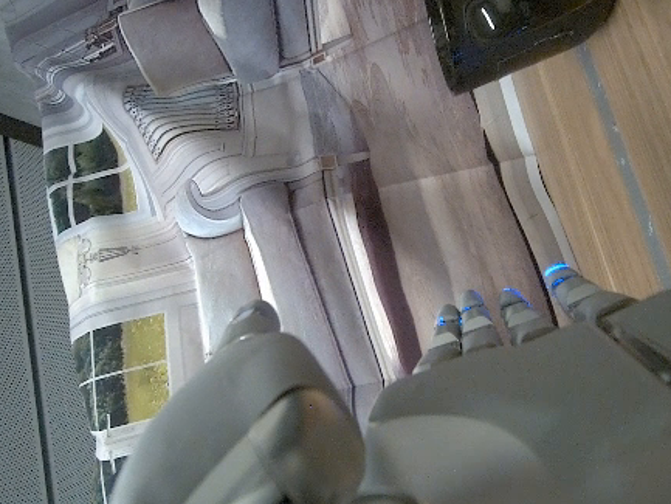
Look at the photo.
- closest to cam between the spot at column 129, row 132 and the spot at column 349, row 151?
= spot at column 349, row 151
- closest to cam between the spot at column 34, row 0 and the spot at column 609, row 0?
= spot at column 609, row 0
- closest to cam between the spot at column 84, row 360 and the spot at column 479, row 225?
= spot at column 479, row 225
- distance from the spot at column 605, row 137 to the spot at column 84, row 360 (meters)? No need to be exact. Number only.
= 0.82
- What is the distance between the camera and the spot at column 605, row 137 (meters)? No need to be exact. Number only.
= 0.25
